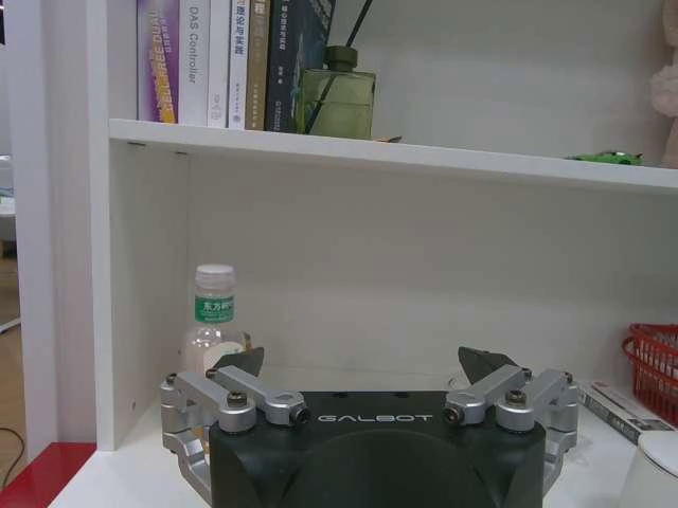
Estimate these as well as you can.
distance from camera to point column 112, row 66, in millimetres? approximately 386 mm
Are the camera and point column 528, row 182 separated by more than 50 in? no
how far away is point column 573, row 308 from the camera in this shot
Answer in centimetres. approximately 69.0 cm
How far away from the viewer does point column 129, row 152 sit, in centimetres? approximately 43.3 cm
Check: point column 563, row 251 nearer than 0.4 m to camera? no
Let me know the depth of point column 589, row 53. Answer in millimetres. approximately 620 mm
